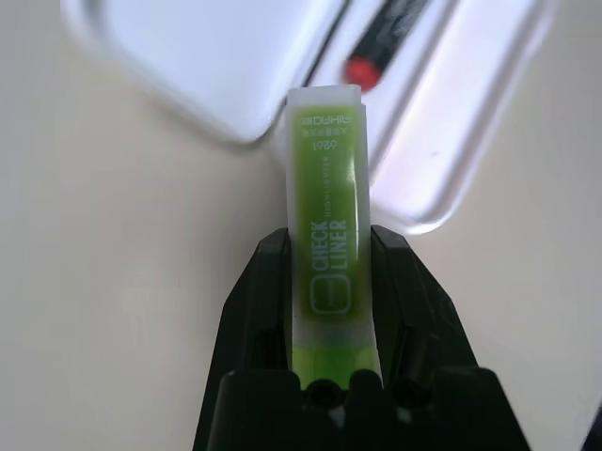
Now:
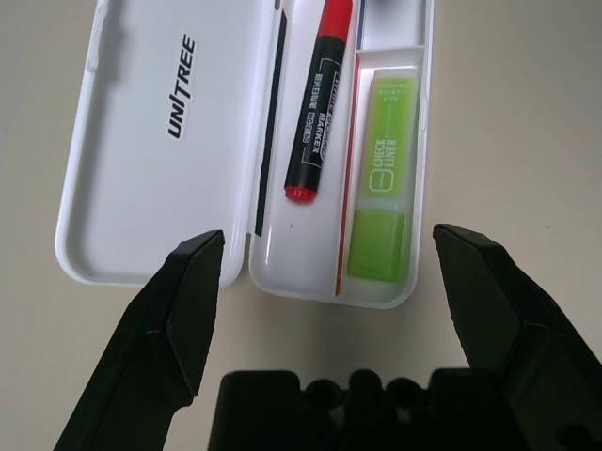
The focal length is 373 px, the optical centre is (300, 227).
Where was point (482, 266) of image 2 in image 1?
on the gripper
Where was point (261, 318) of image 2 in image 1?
[277, 192]
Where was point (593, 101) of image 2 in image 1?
out of view
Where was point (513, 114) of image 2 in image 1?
out of view
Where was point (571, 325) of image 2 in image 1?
on the gripper
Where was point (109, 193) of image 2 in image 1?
out of view
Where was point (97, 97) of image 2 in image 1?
out of view
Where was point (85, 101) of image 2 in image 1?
out of view
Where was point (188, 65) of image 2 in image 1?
out of view
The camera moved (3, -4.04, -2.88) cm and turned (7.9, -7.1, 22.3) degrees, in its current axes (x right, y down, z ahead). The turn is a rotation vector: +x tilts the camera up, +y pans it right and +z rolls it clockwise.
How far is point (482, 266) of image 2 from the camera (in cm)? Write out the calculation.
In image 1: it moves with the camera, so can't triangulate
Depth ≈ 9.0 cm
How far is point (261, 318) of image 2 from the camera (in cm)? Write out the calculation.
In image 1: (277, 192)
Lens distortion: small
Corrected for the turn = (277, 192) rotated by (-7.9, 7.1, -22.3) degrees = (321, 245)
Parallax in y = 245 - 318 = -73 px
Pixels from centre = 245 - 227 = 18 px
Depth = (focal length · move down - pixels from centre · move ahead) / parallax = (373 · (-4.04) - 18 · (-2.88)) / (-73) = (-1506.92 - (-51.84)) / (-73) = -1455.08 / (-73) = 19.9 cm
